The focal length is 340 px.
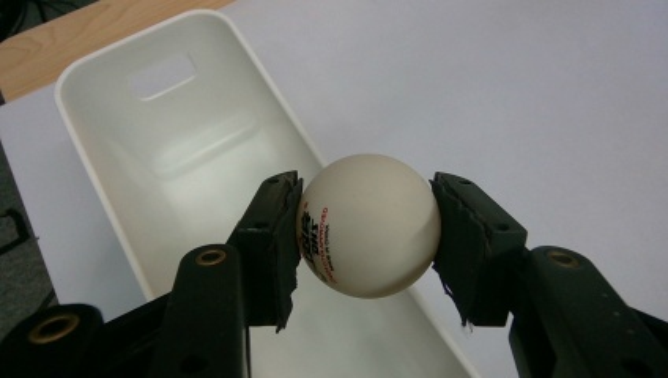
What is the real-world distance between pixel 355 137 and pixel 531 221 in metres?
0.143

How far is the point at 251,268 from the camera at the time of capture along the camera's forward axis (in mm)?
76

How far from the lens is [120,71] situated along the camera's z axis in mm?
194

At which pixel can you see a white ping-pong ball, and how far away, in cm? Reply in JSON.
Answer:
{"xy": [371, 226], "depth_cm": 6.8}

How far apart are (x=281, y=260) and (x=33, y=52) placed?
396mm

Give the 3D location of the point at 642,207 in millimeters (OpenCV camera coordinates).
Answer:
(227, 13, 250)

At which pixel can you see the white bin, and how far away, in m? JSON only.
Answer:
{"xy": [118, 134], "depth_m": 0.214}

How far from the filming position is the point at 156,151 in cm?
25.0

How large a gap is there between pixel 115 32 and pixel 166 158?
0.575ft

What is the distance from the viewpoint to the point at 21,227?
2.999 ft

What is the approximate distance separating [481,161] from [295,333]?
0.184 metres

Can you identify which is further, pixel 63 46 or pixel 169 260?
pixel 63 46

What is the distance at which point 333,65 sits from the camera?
0.291m

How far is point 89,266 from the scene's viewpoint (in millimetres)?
238

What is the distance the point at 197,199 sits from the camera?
25.1 centimetres

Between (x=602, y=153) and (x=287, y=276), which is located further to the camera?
(x=602, y=153)

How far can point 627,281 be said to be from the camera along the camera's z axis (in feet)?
0.762

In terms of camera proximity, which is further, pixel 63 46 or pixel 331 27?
pixel 63 46

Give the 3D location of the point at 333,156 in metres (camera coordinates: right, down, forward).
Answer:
(-0.001, -0.025, 0.262)
